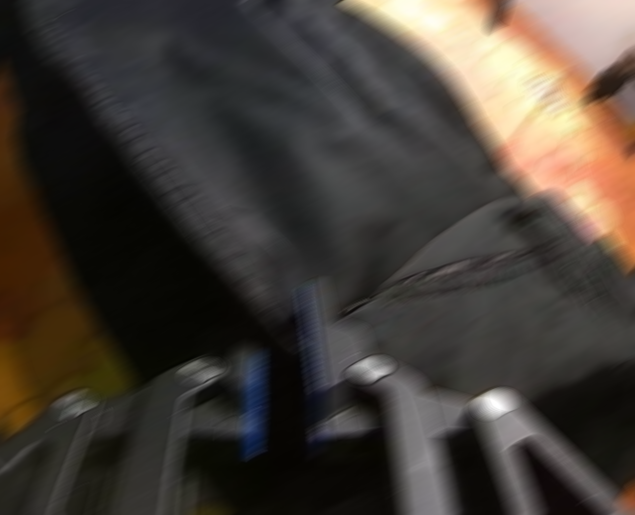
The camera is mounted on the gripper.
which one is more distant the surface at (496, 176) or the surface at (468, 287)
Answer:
the surface at (496, 176)
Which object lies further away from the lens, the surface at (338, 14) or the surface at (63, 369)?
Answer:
the surface at (338, 14)
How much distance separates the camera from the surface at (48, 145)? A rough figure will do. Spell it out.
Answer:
one hundred forty-six millimetres
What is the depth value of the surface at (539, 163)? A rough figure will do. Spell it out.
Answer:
two hundred seventy-two millimetres
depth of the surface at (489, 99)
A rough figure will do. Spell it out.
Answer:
two hundred eighty-seven millimetres
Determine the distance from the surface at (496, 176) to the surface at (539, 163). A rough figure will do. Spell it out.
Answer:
ninety millimetres
